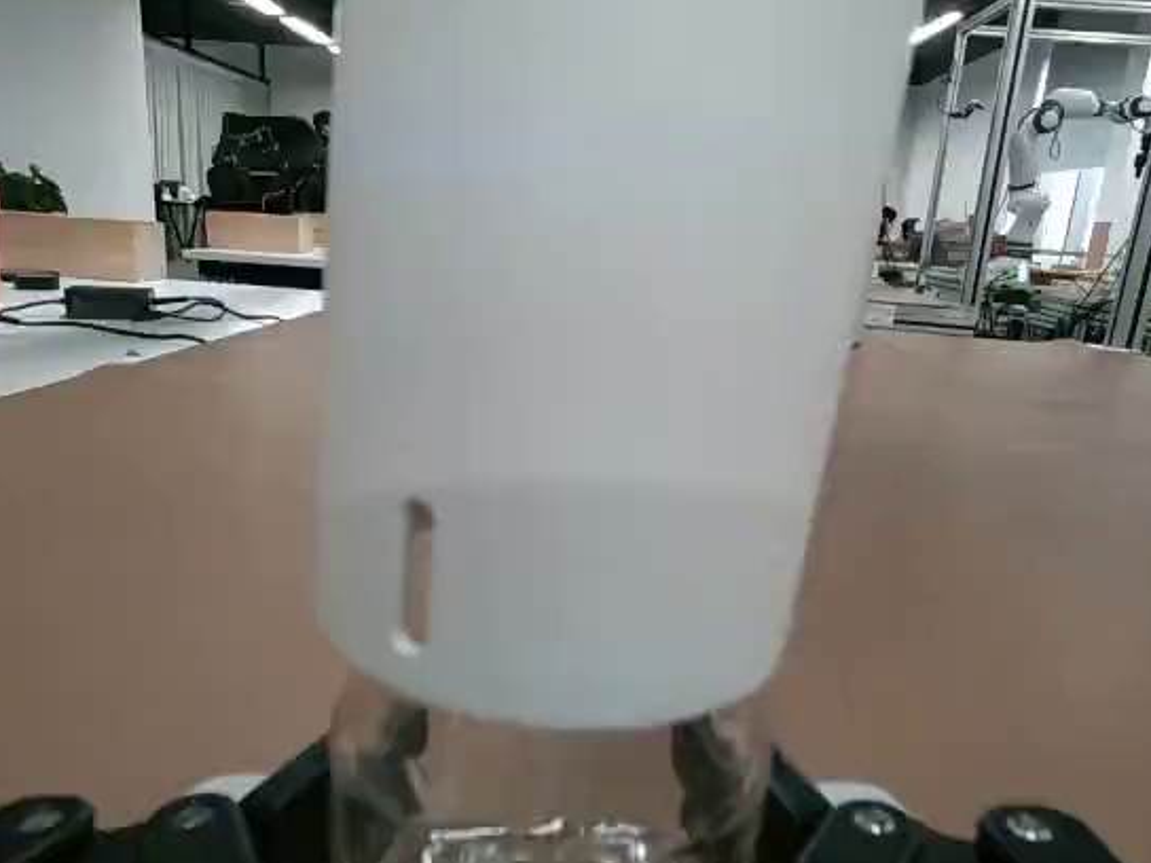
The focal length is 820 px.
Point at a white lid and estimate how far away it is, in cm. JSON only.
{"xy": [593, 314], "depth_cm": 8.2}
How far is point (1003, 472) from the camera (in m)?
0.522
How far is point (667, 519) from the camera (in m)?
0.090
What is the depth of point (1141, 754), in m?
0.234
